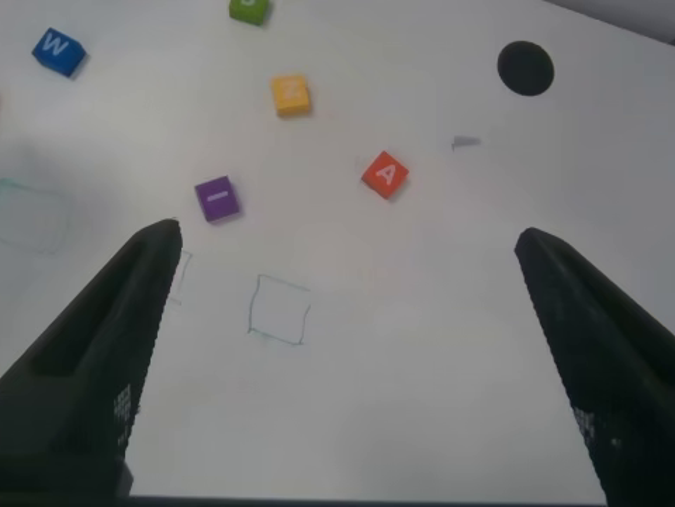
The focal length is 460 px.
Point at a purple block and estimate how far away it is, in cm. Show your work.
Location: (218, 199)
Edges: (211, 180), (223, 217)
Size in pixels = √((223 - 211)² + (217 - 180)²) = 39 px
Physical size ≈ 3.3 cm
Depth = focal length × physical size / size in pixels = 460 × 3.3 / 39 = 38.9 cm
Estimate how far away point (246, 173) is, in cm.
40.6
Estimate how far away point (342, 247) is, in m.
0.405
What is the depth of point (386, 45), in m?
0.440
